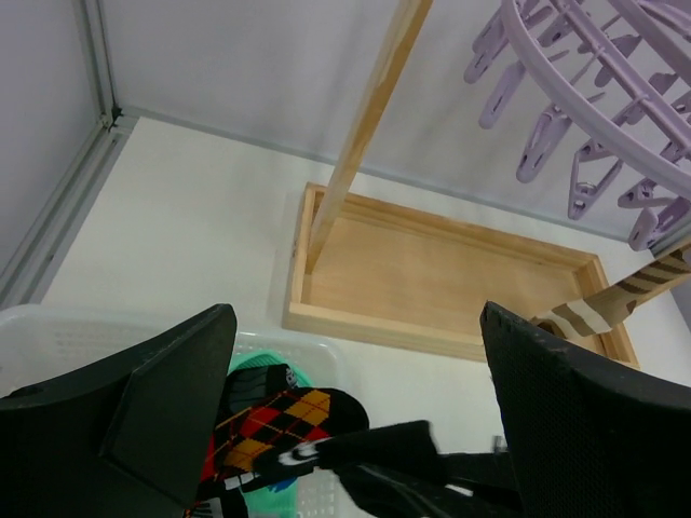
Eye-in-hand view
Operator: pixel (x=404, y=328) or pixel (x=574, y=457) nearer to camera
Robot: Pixel (x=574, y=457)
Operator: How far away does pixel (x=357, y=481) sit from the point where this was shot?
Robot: About 26.4 centimeters
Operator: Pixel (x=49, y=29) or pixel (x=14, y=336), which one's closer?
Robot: Pixel (x=14, y=336)
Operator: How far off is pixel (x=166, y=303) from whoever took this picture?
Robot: About 54.6 centimeters
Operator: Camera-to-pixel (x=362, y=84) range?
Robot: About 69.4 centimeters
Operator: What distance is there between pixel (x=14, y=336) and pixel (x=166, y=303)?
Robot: About 17.5 centimeters
